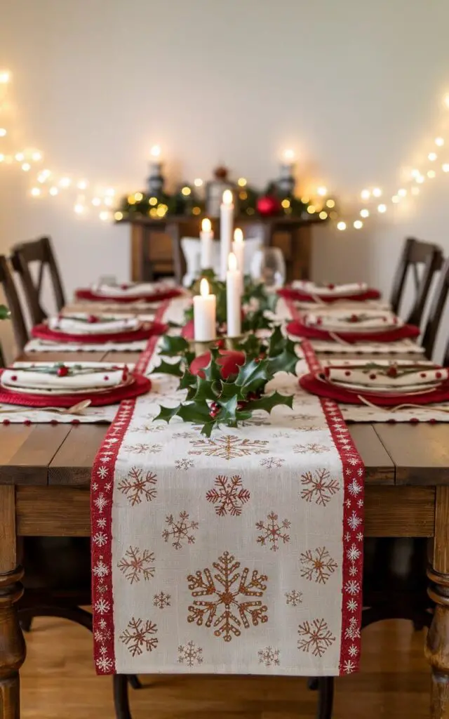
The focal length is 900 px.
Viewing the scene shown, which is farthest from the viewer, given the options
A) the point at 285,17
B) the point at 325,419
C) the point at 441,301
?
the point at 285,17

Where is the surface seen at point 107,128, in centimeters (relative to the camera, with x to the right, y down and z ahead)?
(-57, -113, 439)

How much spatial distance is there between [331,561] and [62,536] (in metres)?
0.47

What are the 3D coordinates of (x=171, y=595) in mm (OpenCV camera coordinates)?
(-78, 348, 1327)

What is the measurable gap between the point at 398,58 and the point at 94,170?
1568 mm

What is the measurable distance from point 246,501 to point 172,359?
81 cm

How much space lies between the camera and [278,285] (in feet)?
8.90

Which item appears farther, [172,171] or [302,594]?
[172,171]

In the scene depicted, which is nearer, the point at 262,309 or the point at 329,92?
the point at 262,309

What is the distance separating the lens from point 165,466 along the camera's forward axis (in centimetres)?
130

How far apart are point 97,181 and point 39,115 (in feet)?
1.36

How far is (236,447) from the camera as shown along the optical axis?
4.50ft

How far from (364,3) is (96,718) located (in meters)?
3.54

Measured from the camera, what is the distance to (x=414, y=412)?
1600 mm

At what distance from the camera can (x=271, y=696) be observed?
6.37 ft

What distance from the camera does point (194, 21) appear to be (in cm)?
428

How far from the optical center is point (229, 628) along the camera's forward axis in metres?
1.34

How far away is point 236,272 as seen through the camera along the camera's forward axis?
1.64 metres

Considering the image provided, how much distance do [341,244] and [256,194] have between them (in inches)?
20.5

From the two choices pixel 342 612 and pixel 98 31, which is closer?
pixel 342 612

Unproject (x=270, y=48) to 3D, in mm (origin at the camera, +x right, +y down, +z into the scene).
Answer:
(221, -1491, 4305)

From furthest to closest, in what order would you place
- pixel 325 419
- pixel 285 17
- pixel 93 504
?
pixel 285 17 > pixel 325 419 > pixel 93 504

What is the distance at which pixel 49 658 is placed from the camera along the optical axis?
2.10 metres
